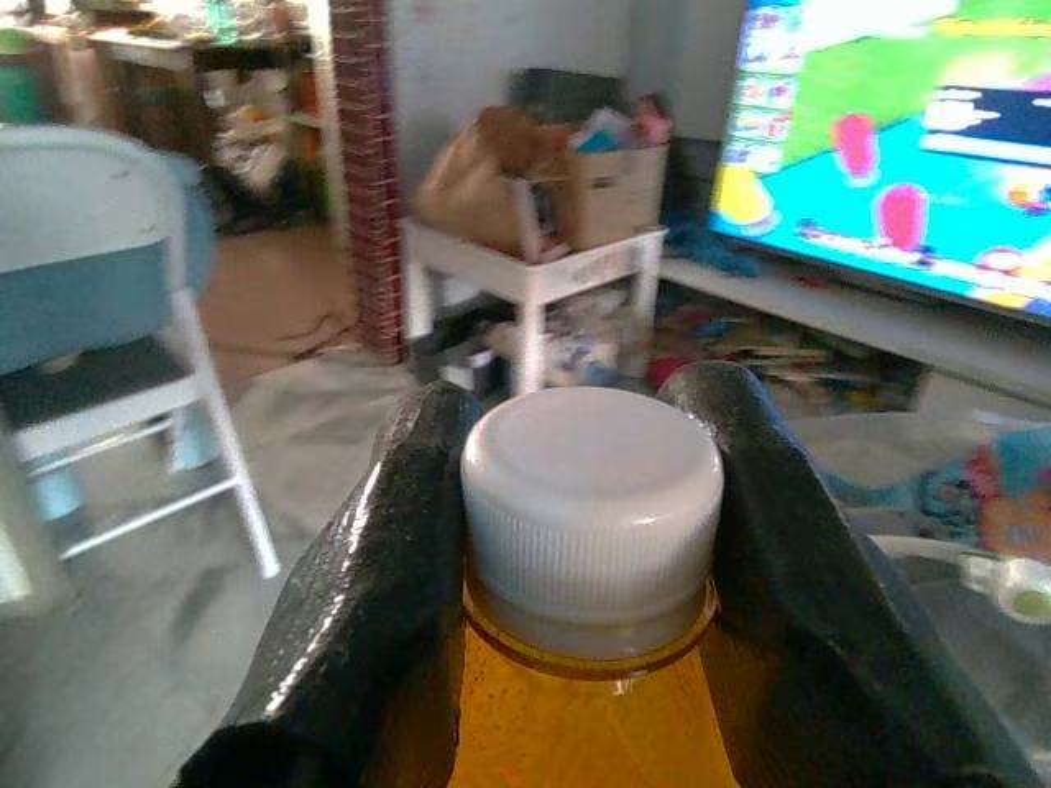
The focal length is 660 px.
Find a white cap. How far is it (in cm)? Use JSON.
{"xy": [593, 485], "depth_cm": 6.5}
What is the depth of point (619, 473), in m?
0.068
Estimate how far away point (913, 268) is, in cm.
138.8
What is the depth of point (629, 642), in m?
0.067
